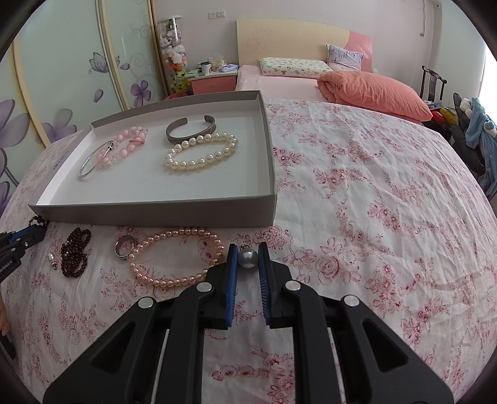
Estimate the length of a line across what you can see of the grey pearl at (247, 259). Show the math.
Physical size: about 1.5 cm
Edges: (247, 268), (248, 245)
Size in pixels = sqrt((248 - 247)^2 + (268 - 245)^2) = 23 px
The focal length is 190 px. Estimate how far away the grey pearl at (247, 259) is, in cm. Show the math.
Depth = focal length * physical size / size in pixels = 190 * 1.5 / 23 = 12.4 cm
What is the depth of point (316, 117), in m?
0.257
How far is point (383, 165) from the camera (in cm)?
18.2
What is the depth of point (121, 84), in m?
1.053
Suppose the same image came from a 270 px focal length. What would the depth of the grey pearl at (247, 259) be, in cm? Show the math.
Depth = focal length * physical size / size in pixels = 270 * 1.5 / 23 = 17.6 cm
